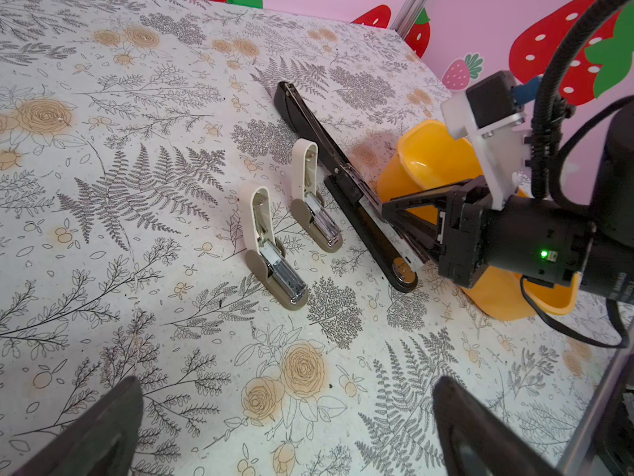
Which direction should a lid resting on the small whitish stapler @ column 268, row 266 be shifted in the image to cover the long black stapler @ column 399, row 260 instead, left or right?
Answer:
right
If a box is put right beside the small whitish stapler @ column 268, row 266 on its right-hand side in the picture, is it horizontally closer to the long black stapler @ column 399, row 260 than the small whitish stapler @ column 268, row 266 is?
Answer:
yes
